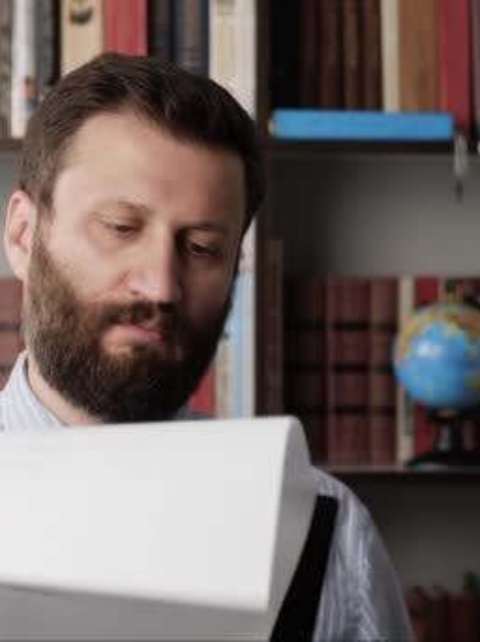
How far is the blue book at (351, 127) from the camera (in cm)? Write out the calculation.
Endpoints: (269, 124), (455, 126)
Actual span ≈ 29.5 cm
Span in the image = √((455 − 269)² + (126 − 124)²) = 186 px
Focal length ≈ 1460 px
Distance from the camera = focal length × actual span / span in the image = 1460 × 29.5 / 186 = 231.6 cm
